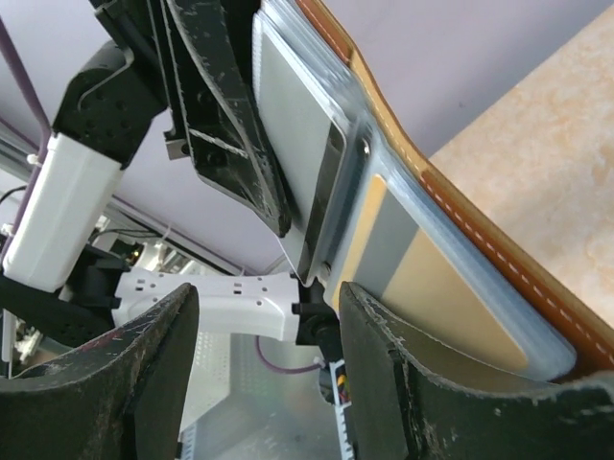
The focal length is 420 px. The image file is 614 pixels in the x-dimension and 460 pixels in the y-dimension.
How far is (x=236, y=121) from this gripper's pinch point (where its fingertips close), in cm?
6.5

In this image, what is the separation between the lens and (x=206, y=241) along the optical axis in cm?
79.4

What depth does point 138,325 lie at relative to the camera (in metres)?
0.097

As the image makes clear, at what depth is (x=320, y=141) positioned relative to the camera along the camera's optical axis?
0.399 feet

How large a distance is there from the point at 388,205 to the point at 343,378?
468 mm

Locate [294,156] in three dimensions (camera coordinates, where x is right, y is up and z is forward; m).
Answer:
(-0.005, 0.025, 0.142)

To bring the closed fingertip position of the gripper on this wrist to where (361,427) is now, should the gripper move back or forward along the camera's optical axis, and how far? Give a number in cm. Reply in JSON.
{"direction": "back", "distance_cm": 3.8}

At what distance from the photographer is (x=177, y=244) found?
0.768m

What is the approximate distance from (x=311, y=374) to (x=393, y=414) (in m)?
0.550

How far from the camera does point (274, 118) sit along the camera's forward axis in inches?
5.71

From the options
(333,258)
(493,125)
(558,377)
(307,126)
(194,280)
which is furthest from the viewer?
(493,125)

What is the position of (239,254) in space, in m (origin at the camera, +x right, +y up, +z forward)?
(-0.136, -0.049, 0.821)

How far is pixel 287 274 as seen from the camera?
1.567ft

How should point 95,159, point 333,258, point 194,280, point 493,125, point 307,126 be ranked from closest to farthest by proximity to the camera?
1. point 307,126
2. point 333,258
3. point 95,159
4. point 194,280
5. point 493,125

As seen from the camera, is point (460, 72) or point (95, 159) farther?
point (460, 72)

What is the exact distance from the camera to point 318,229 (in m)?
0.145

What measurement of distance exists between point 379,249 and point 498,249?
3.6 centimetres

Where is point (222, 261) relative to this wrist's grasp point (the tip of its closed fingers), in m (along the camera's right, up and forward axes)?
(-0.156, -0.040, 0.668)

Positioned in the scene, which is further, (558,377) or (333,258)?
(333,258)

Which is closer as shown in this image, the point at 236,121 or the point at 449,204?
the point at 449,204

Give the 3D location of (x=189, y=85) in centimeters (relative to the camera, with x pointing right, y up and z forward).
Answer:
(-5.4, 6.6, 18.6)

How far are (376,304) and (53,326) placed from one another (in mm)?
401

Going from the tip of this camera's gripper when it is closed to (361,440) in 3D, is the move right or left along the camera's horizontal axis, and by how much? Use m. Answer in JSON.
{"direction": "right", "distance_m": 0.028}

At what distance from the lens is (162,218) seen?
753 millimetres

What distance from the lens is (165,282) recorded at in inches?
17.50

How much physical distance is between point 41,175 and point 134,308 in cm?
16.7

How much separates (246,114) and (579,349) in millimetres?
126
